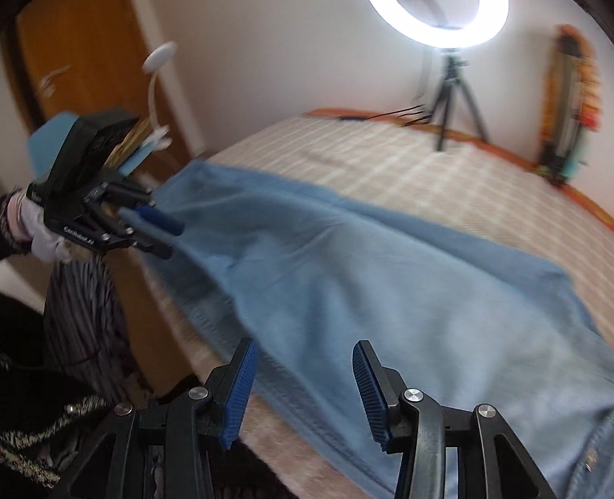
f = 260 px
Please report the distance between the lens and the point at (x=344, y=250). around 8.8 in
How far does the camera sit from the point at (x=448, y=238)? around 10.0 in
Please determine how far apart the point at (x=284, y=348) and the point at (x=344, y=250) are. around 3.8 in
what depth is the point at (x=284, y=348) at around 6.9 in
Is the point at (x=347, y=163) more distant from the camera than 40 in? no
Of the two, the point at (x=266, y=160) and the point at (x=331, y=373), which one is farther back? the point at (x=266, y=160)
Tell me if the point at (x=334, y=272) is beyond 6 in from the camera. yes
